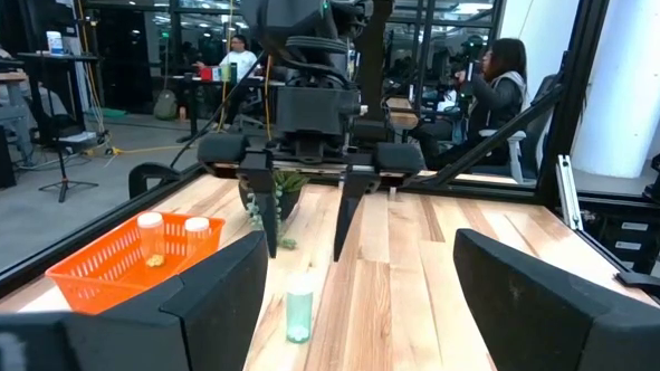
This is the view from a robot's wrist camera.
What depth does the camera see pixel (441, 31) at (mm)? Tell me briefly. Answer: Pixel (441, 31) is at a depth of 3564 mm.
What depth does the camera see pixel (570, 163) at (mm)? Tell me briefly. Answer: Pixel (570, 163) is at a depth of 693 mm.
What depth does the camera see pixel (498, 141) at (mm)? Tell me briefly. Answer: Pixel (498, 141) is at a depth of 706 mm.
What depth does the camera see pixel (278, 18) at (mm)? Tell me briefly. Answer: Pixel (278, 18) is at a depth of 257 mm.
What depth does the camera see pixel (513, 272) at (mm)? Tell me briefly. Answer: Pixel (513, 272) is at a depth of 76 mm.
